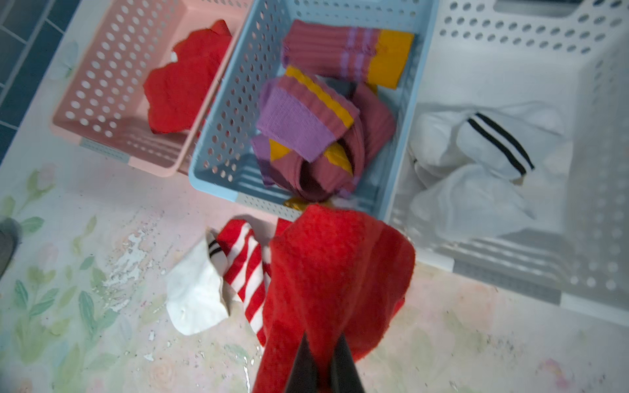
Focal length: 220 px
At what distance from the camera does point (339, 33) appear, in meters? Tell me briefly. Point (339, 33) appears at a camera distance of 0.28 meters.
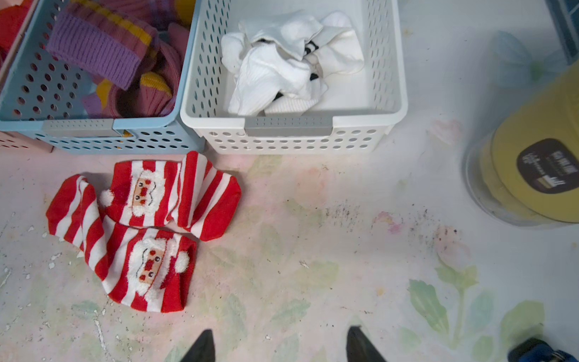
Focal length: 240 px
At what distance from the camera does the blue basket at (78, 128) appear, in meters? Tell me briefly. The blue basket at (78, 128) appears at a camera distance of 0.23 meters.
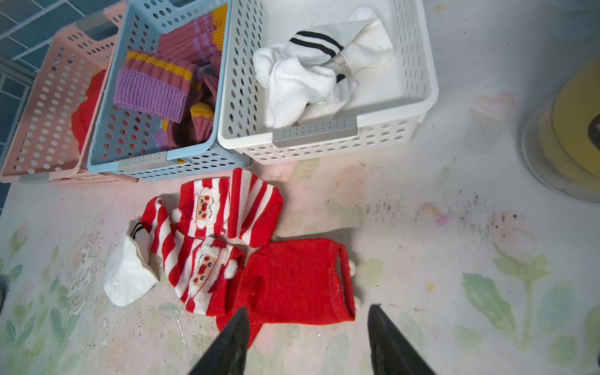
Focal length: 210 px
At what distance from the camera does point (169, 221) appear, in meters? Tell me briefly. Point (169, 221) appears at a camera distance of 0.31 meters.
